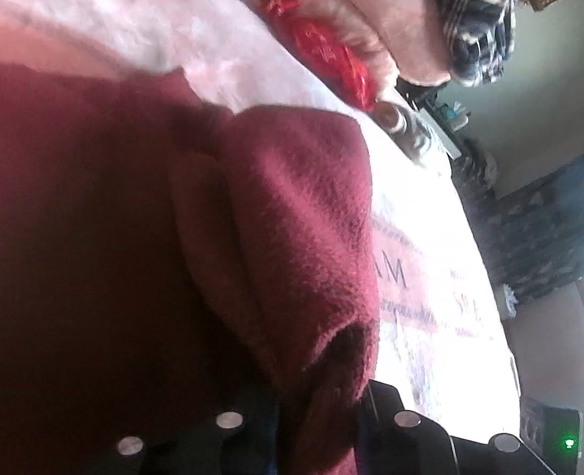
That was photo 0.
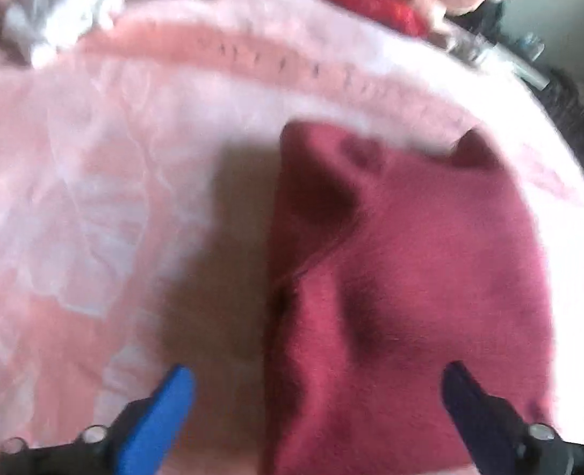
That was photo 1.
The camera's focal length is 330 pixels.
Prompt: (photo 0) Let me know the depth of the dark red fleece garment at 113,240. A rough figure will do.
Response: about 163mm

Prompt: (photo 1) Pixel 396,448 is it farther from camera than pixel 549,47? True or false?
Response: false

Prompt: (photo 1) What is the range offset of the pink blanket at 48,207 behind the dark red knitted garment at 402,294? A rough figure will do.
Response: about 31mm

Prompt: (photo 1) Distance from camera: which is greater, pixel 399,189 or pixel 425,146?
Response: pixel 425,146

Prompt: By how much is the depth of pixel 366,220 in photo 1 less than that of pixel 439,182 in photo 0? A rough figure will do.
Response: 594mm

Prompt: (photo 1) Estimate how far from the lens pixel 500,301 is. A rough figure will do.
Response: about 195mm

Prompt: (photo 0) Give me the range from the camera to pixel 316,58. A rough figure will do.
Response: about 536mm

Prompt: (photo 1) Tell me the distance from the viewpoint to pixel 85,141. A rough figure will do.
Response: about 253mm

